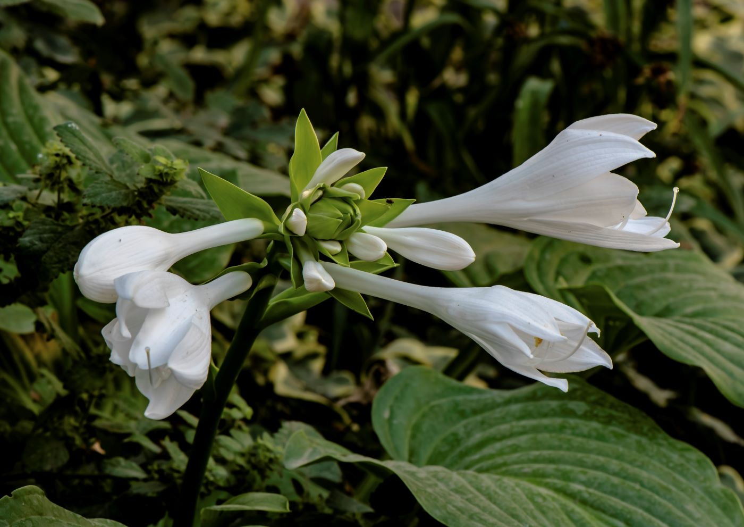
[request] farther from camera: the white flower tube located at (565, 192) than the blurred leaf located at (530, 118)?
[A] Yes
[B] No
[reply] B
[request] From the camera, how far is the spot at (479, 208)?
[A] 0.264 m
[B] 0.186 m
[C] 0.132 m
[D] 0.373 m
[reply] D
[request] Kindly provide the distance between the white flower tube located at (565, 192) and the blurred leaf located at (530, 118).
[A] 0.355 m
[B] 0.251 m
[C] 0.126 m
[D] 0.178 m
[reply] A
